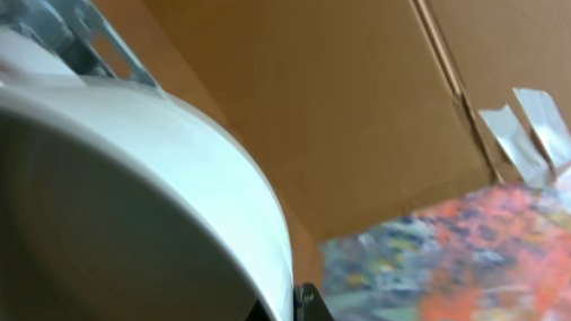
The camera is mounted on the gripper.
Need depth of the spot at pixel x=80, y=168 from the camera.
11.5 centimeters

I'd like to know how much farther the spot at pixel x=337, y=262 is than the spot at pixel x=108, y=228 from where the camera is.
84.6 centimeters

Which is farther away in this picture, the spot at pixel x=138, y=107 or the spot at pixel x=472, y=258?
the spot at pixel x=472, y=258

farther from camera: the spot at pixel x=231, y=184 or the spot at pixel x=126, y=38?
the spot at pixel x=126, y=38

